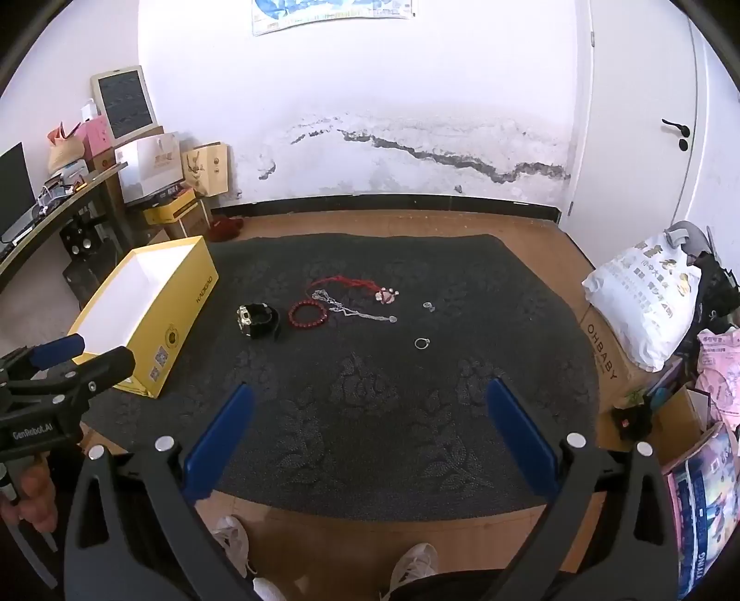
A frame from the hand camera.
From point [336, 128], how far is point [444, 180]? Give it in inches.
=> They're about 28.9 in apart.
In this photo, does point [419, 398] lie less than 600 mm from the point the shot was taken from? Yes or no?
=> yes
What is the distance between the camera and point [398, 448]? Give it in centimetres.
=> 29.8 cm.
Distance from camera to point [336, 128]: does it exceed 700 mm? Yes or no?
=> yes
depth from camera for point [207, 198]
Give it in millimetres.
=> Close to 1532 mm.
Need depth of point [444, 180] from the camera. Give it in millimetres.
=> Maybe 1622 mm.
